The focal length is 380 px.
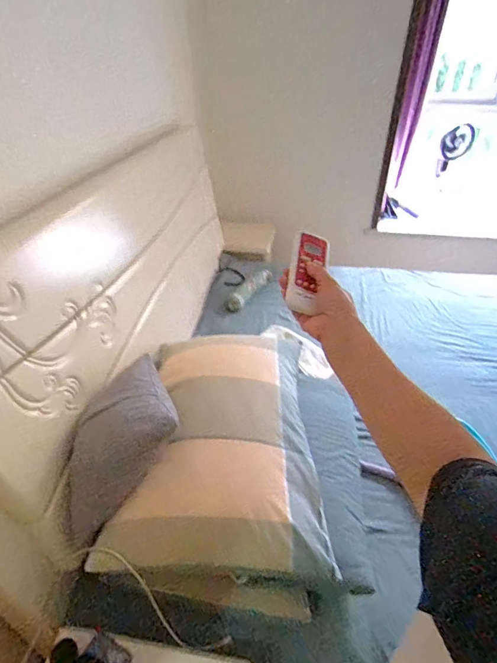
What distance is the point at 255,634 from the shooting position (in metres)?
0.747

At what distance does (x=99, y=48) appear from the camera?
1.672 metres

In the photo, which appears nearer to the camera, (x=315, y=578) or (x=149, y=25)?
(x=315, y=578)

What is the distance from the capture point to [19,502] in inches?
26.16

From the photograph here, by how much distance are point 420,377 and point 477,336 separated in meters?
0.379

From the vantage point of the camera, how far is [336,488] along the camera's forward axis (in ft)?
2.917

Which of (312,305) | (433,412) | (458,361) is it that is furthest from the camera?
(458,361)

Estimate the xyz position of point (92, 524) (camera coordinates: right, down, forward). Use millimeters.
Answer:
(-291, 360, 714)

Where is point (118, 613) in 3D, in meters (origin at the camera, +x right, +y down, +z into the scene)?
(-0.247, 0.536, 0.729)

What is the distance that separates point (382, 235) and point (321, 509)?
2.085 metres

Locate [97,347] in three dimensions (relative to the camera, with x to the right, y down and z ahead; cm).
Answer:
(-35.6, 3.7, 90.7)

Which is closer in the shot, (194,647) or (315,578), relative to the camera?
(194,647)

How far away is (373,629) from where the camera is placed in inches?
31.06

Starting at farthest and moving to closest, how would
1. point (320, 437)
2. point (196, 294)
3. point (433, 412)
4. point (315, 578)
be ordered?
point (196, 294) > point (320, 437) > point (315, 578) > point (433, 412)

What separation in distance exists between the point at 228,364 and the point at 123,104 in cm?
144.3

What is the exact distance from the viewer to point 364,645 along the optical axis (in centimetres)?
77.5

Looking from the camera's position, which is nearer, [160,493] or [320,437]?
[160,493]

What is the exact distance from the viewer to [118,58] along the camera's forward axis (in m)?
1.673

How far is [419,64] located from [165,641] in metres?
2.692

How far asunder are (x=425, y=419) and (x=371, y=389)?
64 millimetres

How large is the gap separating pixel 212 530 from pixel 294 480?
187mm

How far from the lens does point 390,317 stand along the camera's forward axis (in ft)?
5.901

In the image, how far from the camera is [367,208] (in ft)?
8.195
